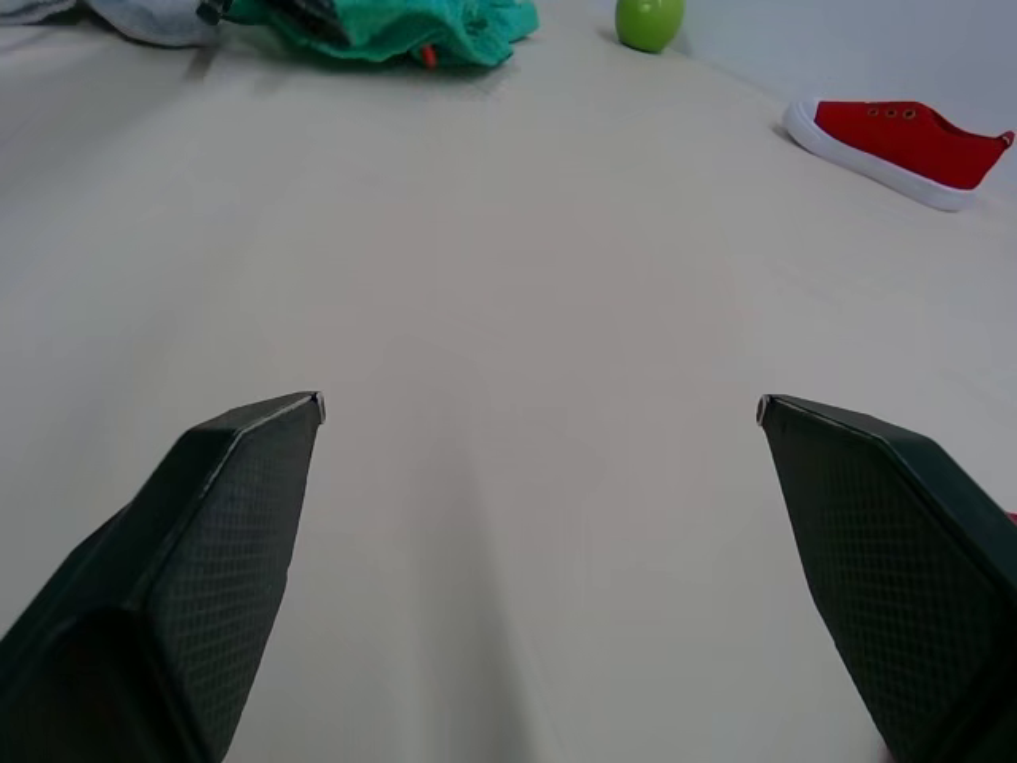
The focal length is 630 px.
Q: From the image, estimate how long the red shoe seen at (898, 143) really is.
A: Around 17.3 centimeters.
